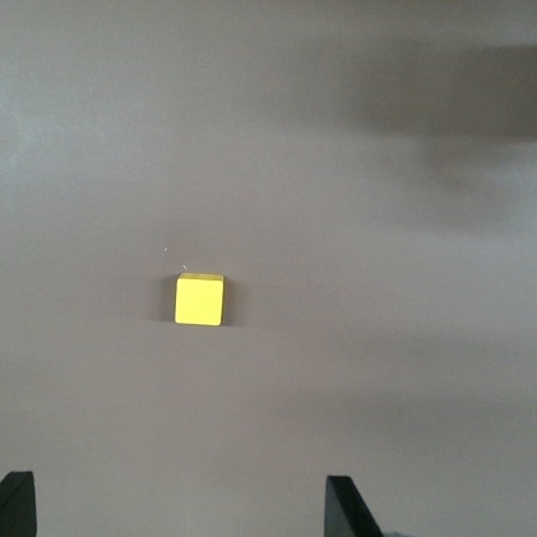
How much jaw opening does the yellow block at (198, 305) require in inches? Leave out the unit. 2.0
distance camera the yellow block at (198, 305)
(in inches) Leave out the unit. 21.0
